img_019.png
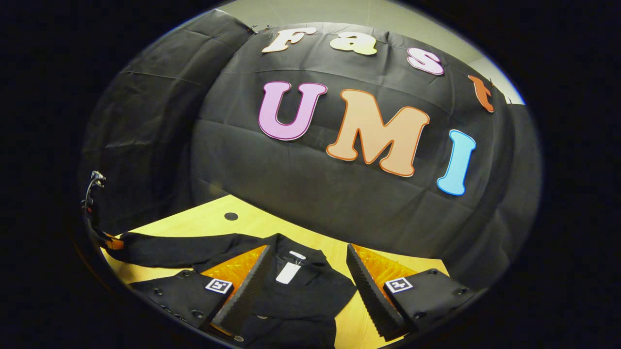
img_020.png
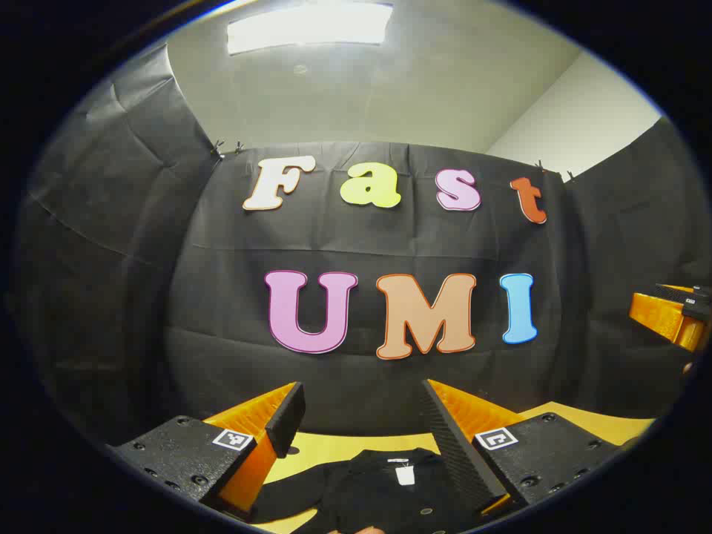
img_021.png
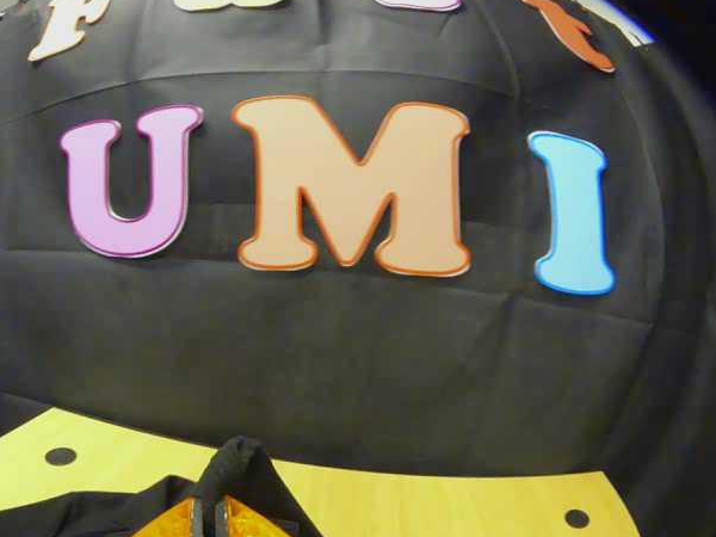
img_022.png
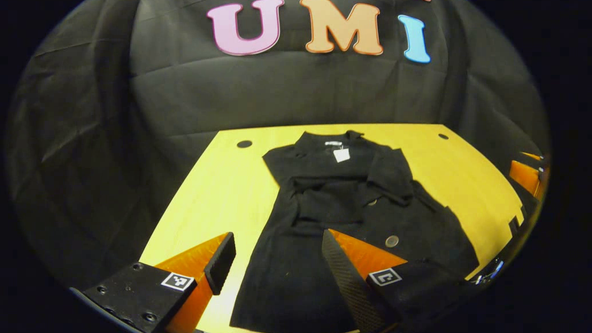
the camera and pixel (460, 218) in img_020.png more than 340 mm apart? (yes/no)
yes

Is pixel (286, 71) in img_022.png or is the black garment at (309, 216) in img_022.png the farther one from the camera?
pixel (286, 71) in img_022.png

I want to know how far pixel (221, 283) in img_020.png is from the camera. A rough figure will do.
around 725 mm

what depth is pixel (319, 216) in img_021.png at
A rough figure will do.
around 585 mm

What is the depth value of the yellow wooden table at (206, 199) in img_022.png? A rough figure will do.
around 352 mm

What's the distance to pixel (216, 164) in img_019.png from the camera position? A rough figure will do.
around 745 mm

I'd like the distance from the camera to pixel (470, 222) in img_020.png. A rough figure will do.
around 768 mm

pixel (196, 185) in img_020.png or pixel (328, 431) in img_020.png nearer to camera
pixel (328, 431) in img_020.png

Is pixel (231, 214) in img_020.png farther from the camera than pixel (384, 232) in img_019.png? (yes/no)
yes

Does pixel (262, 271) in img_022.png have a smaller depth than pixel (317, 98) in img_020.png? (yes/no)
yes

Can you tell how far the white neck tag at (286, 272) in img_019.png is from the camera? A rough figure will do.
around 369 mm

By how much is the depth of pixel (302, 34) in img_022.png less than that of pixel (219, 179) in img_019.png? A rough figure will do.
261 mm

